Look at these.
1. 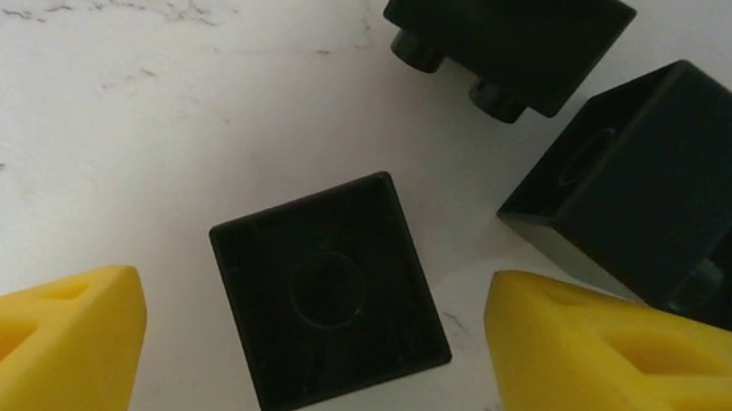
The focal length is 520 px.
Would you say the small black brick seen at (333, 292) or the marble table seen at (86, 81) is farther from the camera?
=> The marble table
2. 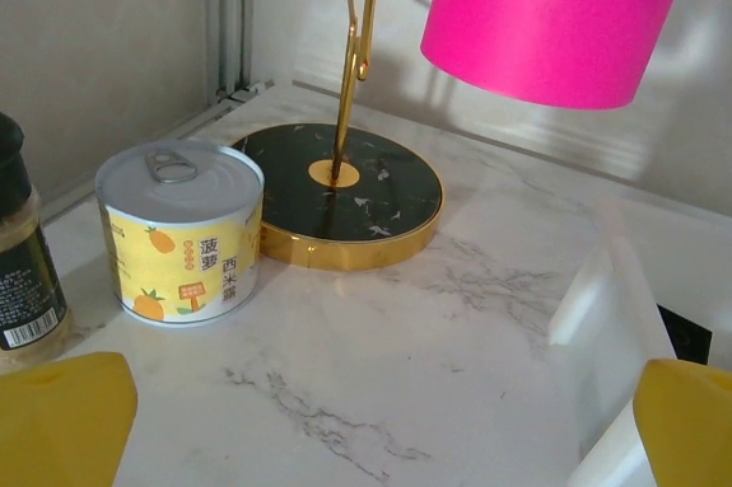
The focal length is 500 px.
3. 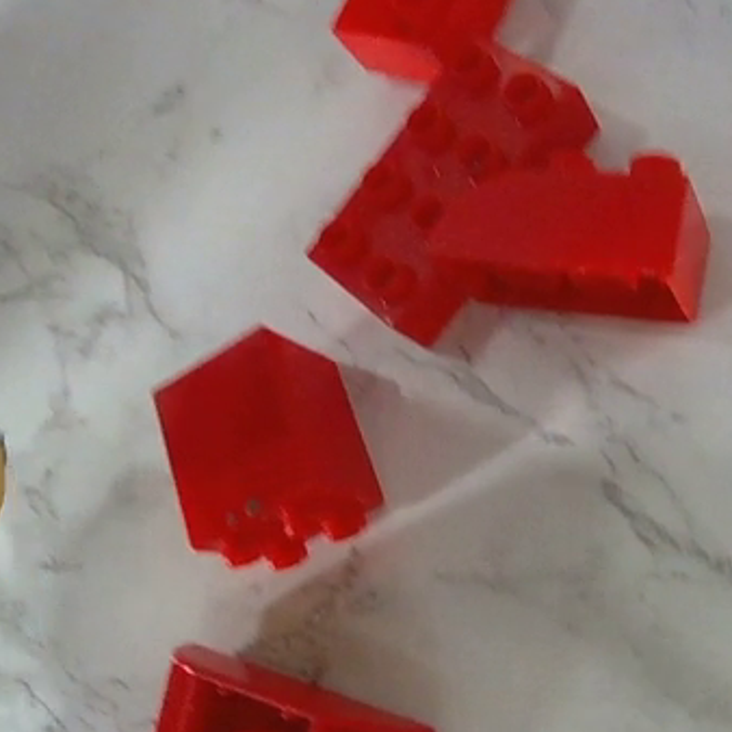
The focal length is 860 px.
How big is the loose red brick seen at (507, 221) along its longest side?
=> About 5.1 cm
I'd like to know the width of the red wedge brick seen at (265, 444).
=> About 4.3 cm
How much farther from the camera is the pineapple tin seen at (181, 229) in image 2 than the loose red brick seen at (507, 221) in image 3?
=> 5.1 cm
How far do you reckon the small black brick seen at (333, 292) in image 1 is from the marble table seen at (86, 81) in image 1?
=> About 7.4 cm
